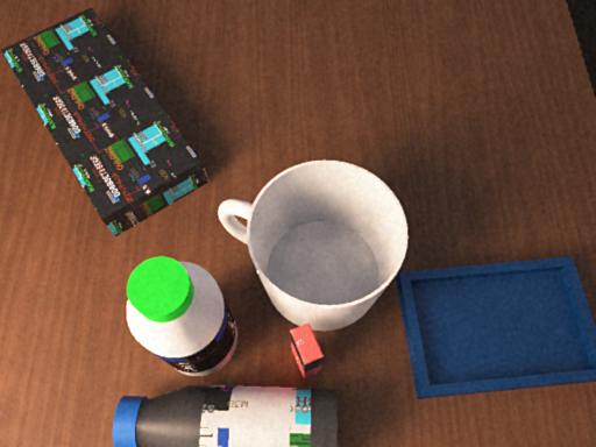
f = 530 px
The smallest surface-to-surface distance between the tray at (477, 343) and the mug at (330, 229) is 10 millimeters.
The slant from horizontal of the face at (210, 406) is 22°.
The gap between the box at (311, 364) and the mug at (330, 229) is 5 millimeters.
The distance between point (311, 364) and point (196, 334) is 73 millimeters.
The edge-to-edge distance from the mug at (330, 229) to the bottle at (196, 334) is 23 millimeters.
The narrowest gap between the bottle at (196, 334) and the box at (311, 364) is 38 millimeters.
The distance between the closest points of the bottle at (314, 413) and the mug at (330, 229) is 39 millimeters.
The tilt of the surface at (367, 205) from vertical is 4°.
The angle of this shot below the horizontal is 66°.
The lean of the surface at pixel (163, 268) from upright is 90°.
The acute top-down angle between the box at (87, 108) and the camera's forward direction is 34°.
